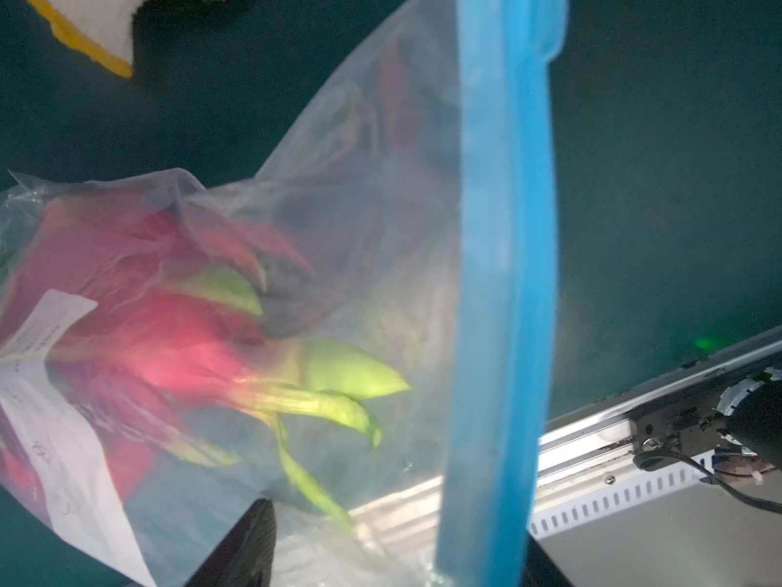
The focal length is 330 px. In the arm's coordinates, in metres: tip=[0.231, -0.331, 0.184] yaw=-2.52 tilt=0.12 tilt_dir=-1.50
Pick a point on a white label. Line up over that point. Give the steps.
White label: pixel (54, 433)
Spot straight below the gripper: (360, 296)
Offset right in the picture ~ -0.148 m
Offset up in the picture ~ -0.024 m
Picture right, in the arm's axes = (cos(yaw), sin(yaw)) = (cos(-2.52), sin(-2.52)) = (-0.813, -0.582)
Picture up, in the arm's axes = (-sin(yaw), cos(yaw)) = (0.582, -0.813)
Move = offset right * picture right + offset up * picture up = -0.148 * (-0.813, -0.582) + (-0.024) * (0.582, -0.813) = (0.106, 0.106) m
New position = tip + move = (0.231, -0.331) + (0.106, 0.106) = (0.337, -0.225) m
Length of the move = sqrt(0.106**2 + 0.106**2) = 0.150 m
Lined up already (within 0.02 m)? 0.150 >= 0.02, so no
